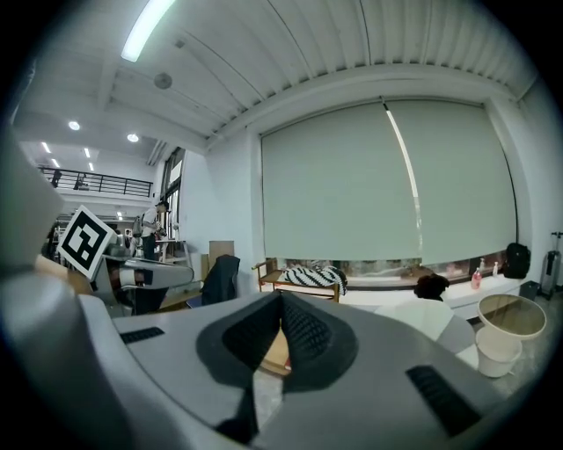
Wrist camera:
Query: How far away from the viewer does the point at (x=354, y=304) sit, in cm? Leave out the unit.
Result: 101.2
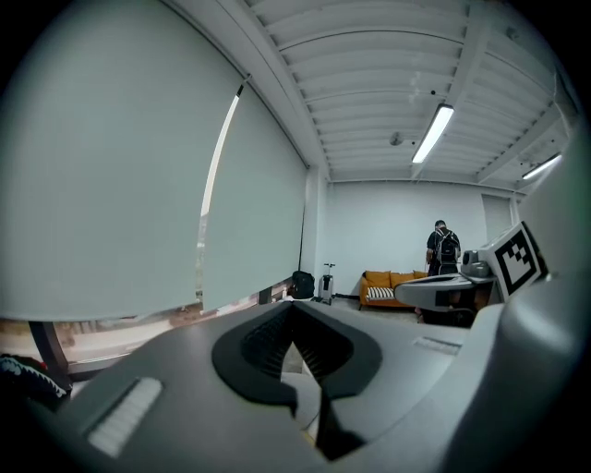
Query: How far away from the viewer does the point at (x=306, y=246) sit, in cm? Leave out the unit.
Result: 234.8
